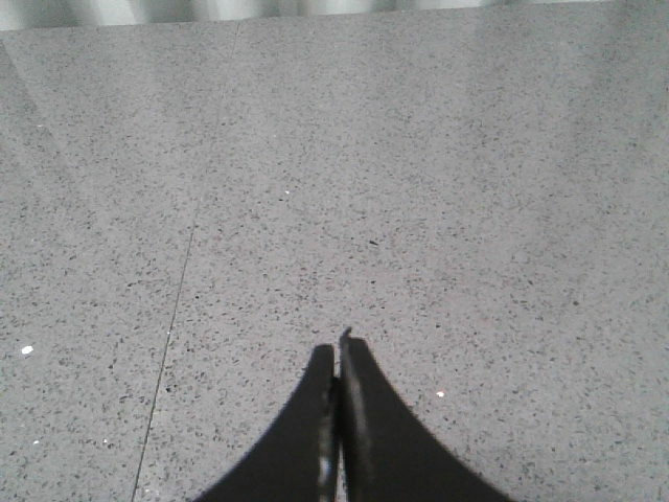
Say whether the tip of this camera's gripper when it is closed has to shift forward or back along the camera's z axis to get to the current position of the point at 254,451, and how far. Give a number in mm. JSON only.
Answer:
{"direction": "back", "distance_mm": 43}

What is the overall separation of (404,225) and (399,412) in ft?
0.90

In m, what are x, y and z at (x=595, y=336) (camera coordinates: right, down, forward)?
(0.146, 0.054, 0.288)

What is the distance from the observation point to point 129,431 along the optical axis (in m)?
0.26

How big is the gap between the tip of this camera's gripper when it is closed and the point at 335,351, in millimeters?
158

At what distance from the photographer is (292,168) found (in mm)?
399

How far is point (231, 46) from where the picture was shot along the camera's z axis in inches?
21.38

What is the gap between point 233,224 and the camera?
358 mm

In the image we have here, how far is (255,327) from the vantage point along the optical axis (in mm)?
298

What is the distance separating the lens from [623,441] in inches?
9.74

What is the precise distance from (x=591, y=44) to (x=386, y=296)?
0.39 meters

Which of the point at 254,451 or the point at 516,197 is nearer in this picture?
the point at 254,451

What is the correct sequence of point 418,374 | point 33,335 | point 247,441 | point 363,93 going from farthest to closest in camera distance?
point 363,93 > point 33,335 > point 418,374 > point 247,441

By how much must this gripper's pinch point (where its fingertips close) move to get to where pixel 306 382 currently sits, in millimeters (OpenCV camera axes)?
(-7, -6, -23)

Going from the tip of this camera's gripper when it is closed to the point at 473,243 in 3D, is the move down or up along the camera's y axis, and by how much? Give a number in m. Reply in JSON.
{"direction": "up", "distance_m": 0.029}

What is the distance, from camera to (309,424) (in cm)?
8.0

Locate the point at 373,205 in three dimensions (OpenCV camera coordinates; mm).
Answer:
(30, -24, 367)

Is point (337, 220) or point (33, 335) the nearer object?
point (33, 335)

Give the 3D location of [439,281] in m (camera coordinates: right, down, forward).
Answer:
(0.067, 0.026, 0.318)

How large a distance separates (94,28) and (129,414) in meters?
0.48

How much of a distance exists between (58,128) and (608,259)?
0.44 meters

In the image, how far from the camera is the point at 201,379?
0.909 feet

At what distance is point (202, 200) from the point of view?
377 mm

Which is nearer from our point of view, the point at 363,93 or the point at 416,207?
the point at 416,207

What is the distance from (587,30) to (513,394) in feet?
1.44

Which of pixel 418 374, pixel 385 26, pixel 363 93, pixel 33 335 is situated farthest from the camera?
pixel 385 26

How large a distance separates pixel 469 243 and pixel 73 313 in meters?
0.25
